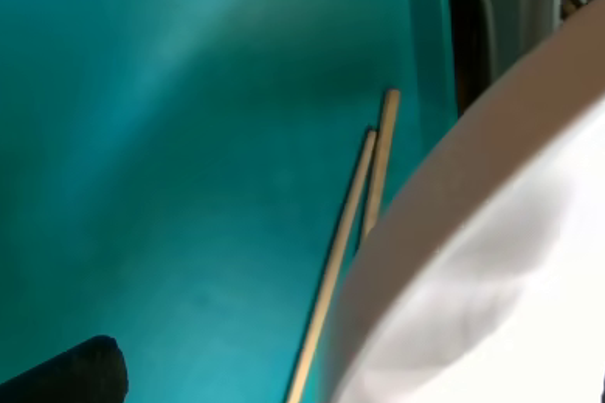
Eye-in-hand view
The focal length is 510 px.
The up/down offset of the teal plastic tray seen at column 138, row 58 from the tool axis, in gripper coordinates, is 0.025 m up.
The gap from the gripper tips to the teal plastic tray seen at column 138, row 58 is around 0.186 m.
